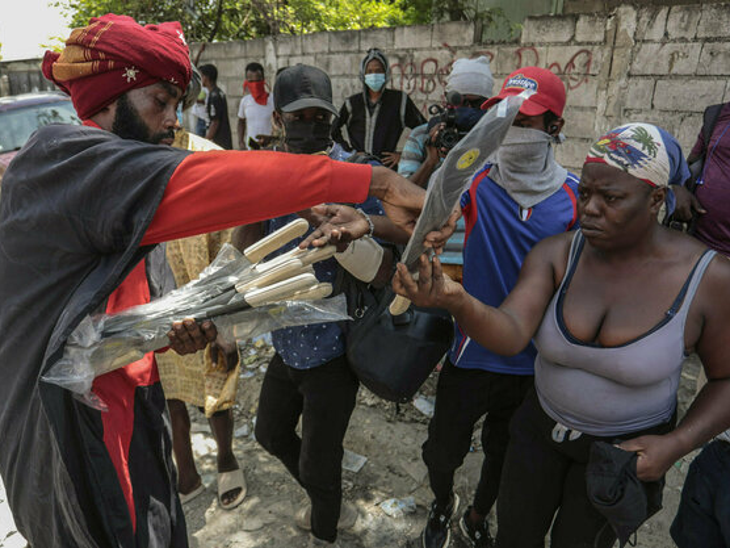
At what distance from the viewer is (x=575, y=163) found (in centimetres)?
527

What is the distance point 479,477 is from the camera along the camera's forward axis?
2.84 metres

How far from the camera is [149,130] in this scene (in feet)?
4.51

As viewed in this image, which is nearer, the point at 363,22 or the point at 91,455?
the point at 91,455

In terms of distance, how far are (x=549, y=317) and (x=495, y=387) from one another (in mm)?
642

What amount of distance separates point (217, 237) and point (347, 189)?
5.89 feet

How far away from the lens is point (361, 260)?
184cm

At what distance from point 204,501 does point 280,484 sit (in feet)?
1.39

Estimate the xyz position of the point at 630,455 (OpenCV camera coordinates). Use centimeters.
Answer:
(74, 50, 156)

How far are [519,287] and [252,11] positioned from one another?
11.5m

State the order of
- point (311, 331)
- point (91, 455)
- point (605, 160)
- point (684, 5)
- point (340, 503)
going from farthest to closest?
point (684, 5)
point (340, 503)
point (311, 331)
point (605, 160)
point (91, 455)

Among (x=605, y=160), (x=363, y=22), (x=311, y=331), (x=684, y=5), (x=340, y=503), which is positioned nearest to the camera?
(x=605, y=160)

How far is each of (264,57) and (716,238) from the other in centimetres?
695

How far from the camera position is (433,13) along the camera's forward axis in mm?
8356

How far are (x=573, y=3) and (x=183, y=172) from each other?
713 cm

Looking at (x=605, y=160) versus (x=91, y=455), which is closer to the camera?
(x=91, y=455)

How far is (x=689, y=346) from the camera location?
5.54ft

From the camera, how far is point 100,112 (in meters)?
1.34

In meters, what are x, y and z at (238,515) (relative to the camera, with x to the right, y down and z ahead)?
(-0.67, 1.27, 2.83)

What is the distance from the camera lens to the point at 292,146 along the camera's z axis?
7.67ft

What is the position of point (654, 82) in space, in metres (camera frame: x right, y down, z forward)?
(2.36, -1.57, 4.61)

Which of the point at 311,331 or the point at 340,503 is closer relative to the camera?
the point at 311,331

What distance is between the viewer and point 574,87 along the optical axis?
5076 millimetres
